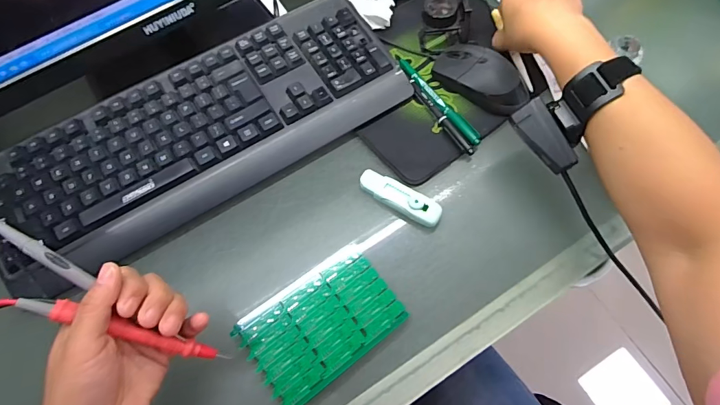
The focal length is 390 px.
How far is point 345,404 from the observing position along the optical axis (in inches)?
13.00

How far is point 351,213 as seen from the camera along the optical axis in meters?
0.408

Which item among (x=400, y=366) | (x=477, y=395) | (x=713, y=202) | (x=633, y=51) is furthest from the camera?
(x=477, y=395)

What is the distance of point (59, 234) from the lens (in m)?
0.376

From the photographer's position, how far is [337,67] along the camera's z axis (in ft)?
1.437

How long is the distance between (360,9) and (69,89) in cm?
34.3

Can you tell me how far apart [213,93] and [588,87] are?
357mm

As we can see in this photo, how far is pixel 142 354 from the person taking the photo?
0.980 ft

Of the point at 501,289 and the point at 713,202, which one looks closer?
the point at 713,202

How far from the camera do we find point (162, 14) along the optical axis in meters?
0.418

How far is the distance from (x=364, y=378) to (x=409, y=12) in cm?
43.8

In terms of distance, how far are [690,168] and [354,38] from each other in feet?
1.131

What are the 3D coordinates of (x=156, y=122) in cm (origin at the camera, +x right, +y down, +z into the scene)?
(-20.6, -8.1, 41.2)

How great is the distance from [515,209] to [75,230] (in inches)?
16.84

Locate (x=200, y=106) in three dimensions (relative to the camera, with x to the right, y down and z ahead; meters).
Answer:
(-0.165, -0.098, 0.420)

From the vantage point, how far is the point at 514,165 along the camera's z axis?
41.3 cm

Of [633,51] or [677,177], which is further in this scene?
[633,51]

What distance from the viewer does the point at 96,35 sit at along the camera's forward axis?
40.7 centimetres

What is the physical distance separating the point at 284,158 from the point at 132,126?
0.506 ft

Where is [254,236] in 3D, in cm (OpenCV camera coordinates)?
(-10.4, 3.5, 39.5)

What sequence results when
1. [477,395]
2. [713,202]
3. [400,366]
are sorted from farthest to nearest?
[477,395] → [400,366] → [713,202]

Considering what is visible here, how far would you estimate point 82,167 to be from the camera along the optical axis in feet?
1.308
